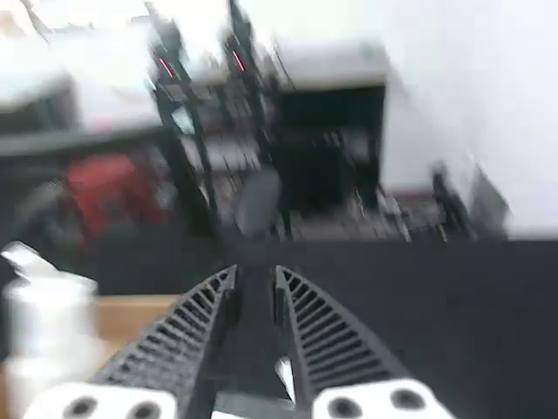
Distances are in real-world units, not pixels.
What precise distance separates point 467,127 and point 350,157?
1.814 ft

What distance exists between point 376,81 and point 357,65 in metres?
0.135

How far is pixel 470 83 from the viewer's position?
1.160 m

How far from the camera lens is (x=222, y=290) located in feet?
0.385

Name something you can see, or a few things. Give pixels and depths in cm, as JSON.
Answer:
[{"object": "brown cardboard box", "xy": [121, 313], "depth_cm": 42.2}]

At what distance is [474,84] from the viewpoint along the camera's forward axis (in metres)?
1.133

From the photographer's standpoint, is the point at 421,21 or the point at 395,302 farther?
the point at 421,21

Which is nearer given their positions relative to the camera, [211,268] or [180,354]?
[180,354]

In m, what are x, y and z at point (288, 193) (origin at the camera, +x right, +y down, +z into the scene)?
(0.067, -0.051, 1.750)

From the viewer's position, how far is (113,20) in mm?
1884

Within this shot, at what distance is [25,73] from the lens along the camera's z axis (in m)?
2.019

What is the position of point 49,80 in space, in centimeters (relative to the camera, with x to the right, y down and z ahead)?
(-116.4, -64.5, 206.3)

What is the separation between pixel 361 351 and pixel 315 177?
161.8 cm

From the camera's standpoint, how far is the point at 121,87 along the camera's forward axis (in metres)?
2.045

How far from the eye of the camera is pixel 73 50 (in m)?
1.994

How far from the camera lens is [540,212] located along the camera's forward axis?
0.843 meters

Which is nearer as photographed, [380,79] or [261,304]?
[261,304]

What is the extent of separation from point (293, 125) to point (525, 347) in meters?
1.347
